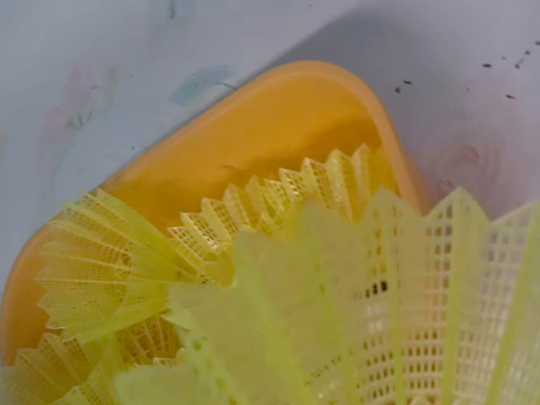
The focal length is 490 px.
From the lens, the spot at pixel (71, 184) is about 43 cm away.
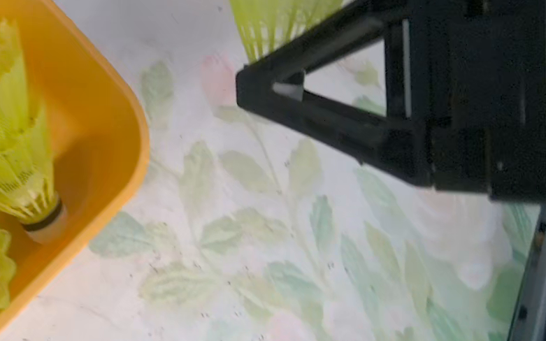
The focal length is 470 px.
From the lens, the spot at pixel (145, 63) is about 35 cm away.
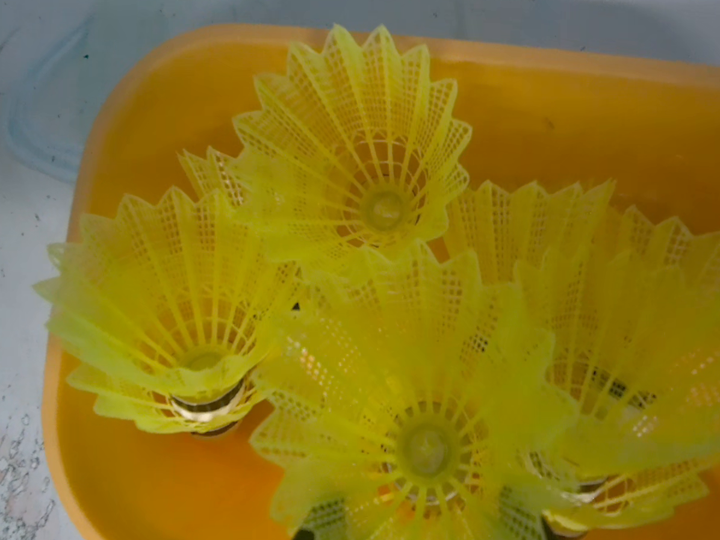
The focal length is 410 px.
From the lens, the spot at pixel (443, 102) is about 12 cm away.
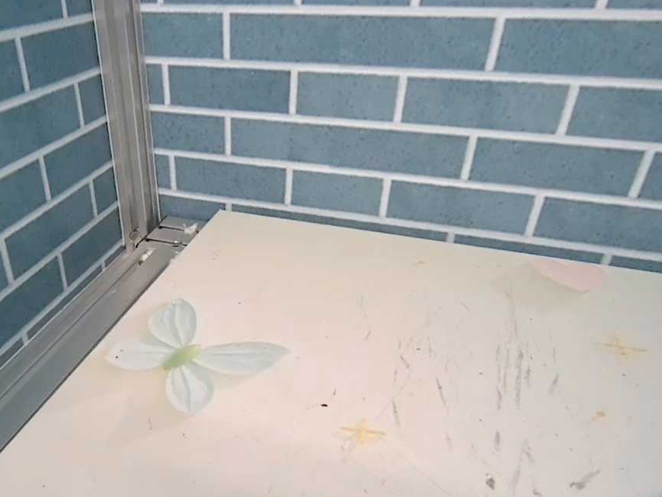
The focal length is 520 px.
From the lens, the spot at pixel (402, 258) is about 46 cm away.
